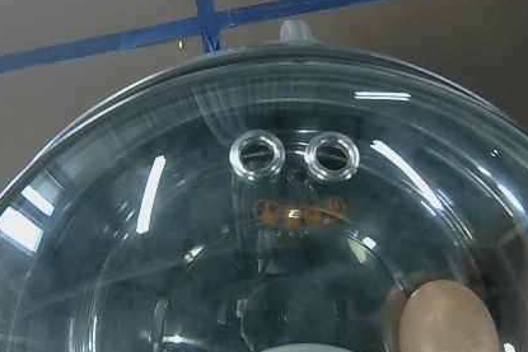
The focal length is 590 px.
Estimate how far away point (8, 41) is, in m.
0.338
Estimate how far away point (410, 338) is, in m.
0.259
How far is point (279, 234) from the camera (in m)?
0.272
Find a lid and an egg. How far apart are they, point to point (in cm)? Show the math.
Lid: pixel (271, 196), depth: about 25.7 cm
Egg: pixel (449, 339), depth: about 24.5 cm
Difference across the image: about 9.6 cm
Depth difference = 25.7 - 24.5 = 1.2 cm
Straight-line distance = sqrt(difference across the image^2 + depth difference^2) = sqrt(9.6^2 + 1.2^2) = 9.7 cm
